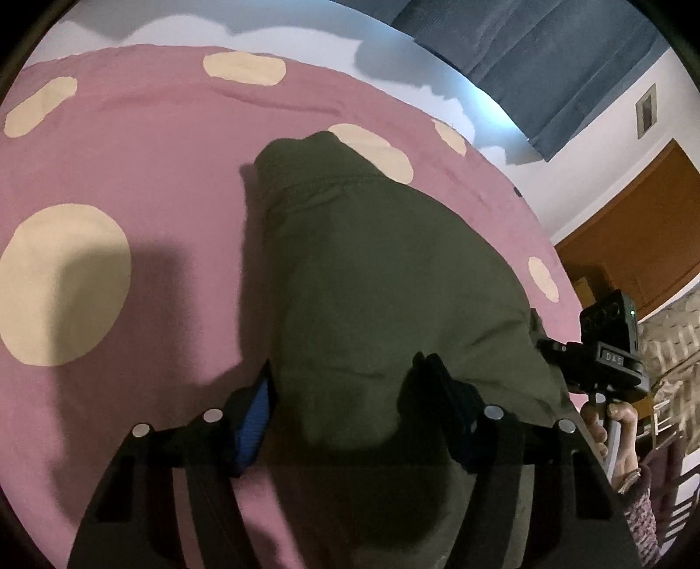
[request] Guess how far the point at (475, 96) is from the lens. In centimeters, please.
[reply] 54.8 cm
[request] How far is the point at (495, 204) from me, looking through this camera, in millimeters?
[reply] 397 mm
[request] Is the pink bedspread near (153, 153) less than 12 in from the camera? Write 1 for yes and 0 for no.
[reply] 1
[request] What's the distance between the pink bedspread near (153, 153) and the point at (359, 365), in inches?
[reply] 7.0 in
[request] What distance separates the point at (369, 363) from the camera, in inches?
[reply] 3.8 in
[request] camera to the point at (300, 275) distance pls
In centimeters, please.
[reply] 10.7 cm
